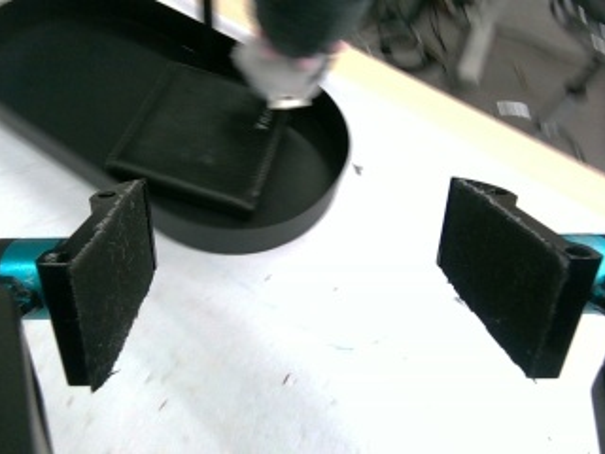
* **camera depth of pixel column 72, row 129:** 27.4 centimetres
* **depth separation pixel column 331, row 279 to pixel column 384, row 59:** 120.7 centimetres
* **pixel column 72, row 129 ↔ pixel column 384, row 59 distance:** 136.2 centimetres
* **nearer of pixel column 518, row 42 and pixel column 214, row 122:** Pixel column 214, row 122
